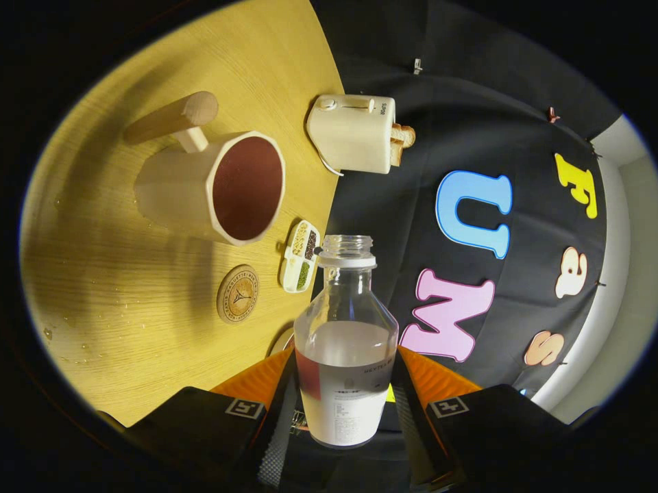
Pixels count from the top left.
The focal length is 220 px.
Input: Let me know the depth of the bottle at <345, 342>. [inches] Format: JSON
Output: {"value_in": 4}
Input: Length of the straight line joining the bottle at <345, 342> and point <421, 126> (inches)? Format: JSON
Output: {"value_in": 34}
Input: Given 40 inches, is point <449, 330> nearer the camera than that? Format: JSON
Output: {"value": true}
Input: Please estimate how far point <449, 330> lies from point <225, 119>. [inches] Format: JSON
Output: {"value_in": 33}
Input: what is distance of point <225, 119> to the camera
[inches] Format: JSON
Output: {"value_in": 8}
Input: Please compute the straight-line distance between point <378, 416> and point <496, 372>. [inches] Format: JSON
Output: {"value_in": 35}
Input: Is point <421, 126> less than 50 inches from the camera? Format: JSON
Output: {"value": true}
Input: For this image, determine the depth of point <245, 298>. [inches] Format: JSON
Output: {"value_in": 10}
